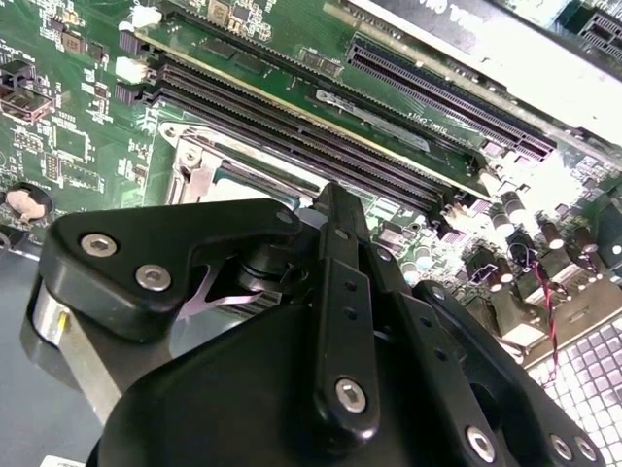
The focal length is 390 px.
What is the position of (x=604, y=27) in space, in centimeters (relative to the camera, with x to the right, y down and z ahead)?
(9.5, -6.5, 12.3)

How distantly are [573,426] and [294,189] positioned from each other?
0.134 meters

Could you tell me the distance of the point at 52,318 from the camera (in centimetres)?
7.6

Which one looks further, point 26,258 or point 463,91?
point 26,258

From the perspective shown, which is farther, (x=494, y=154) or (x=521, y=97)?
(x=494, y=154)

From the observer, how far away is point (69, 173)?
0.200 metres

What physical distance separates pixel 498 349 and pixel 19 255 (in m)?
0.263

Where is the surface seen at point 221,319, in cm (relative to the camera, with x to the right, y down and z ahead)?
(-6.1, 6.1, 26.4)

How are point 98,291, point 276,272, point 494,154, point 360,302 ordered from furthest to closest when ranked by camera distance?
point 494,154 → point 276,272 → point 360,302 → point 98,291

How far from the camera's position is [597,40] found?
126 mm

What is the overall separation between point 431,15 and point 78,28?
145mm

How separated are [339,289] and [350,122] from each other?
2.86 inches

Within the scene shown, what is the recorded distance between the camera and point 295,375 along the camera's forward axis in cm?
7.3

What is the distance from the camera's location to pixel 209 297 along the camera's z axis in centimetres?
10.3

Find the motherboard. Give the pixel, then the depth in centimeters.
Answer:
[87,117], 17.7 centimeters

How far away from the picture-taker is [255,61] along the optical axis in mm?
138

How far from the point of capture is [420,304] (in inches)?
3.95

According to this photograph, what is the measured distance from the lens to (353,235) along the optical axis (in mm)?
127
